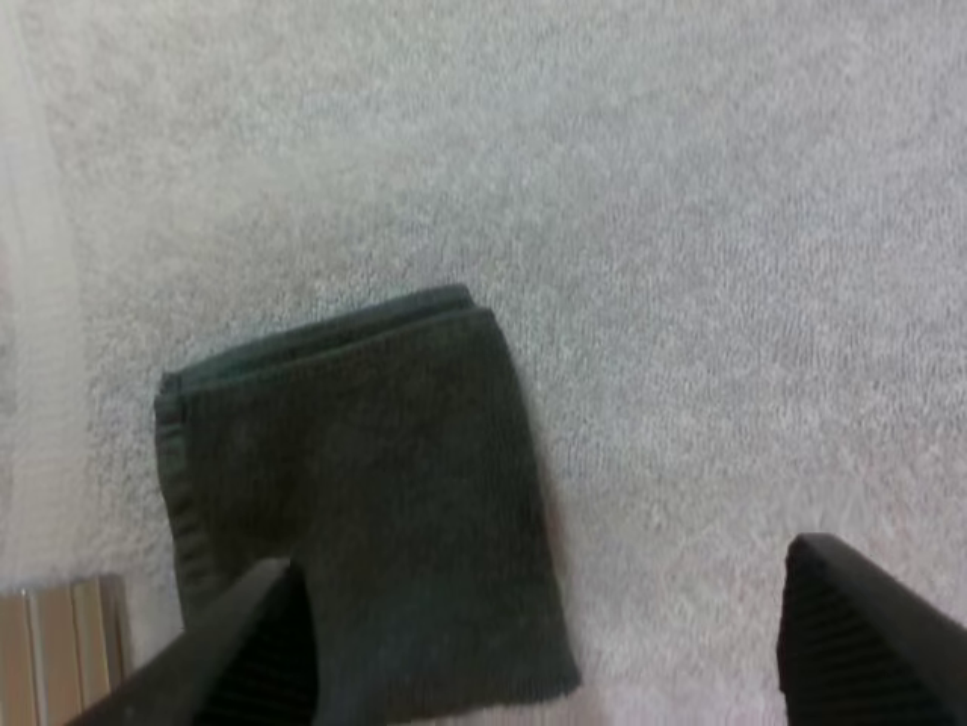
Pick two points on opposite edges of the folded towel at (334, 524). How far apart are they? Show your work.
Physical size ≈ 13.7 cm
Edges: (175, 556), (541, 484)
Size in the image = √((541 − 175)² + (556 − 484)²) = 373 px
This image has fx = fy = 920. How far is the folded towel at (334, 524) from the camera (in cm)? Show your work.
Distance from the camera = focal length × physical size ÷ size in the image = 920 × 13.7 ÷ 373 = 33.8 cm
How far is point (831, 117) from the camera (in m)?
0.356
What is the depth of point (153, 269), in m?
0.391
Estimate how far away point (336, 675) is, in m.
0.331
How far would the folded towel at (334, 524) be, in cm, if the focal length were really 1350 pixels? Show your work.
Distance from the camera = focal length × physical size ÷ size in the image = 1350 × 13.7 ÷ 373 = 49.6 cm
